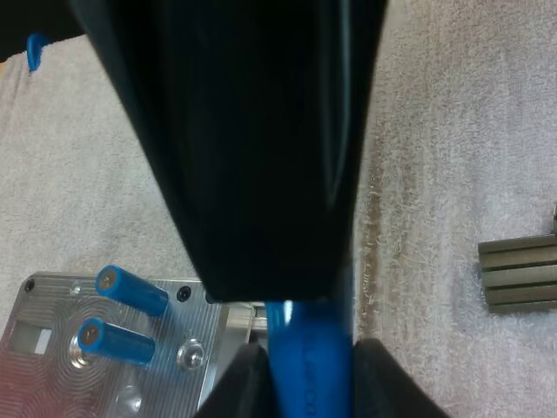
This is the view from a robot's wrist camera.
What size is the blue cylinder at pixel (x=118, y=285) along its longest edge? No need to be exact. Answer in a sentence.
I make the blue cylinder at pixel (x=118, y=285) about 0.05 metres.
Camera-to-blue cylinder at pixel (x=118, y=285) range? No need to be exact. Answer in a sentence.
It's 0.29 metres away.
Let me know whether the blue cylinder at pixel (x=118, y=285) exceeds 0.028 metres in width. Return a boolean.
false
